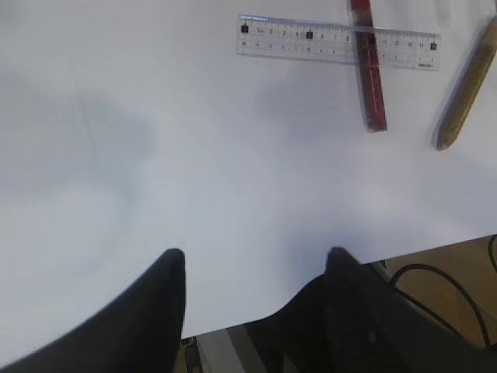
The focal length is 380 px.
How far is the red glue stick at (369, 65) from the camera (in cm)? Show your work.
Real size ≈ 1.7 cm
Edges: (356, 67), (378, 64)
Size in the image = √((378 - 356)² + (67 - 64)²) = 22 px
Depth = focal length · real size / size in the image = 380 · 1.7 / 22 = 29.4 cm
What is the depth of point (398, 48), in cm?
30.7
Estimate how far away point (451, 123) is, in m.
0.33
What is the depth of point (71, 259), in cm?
27.3
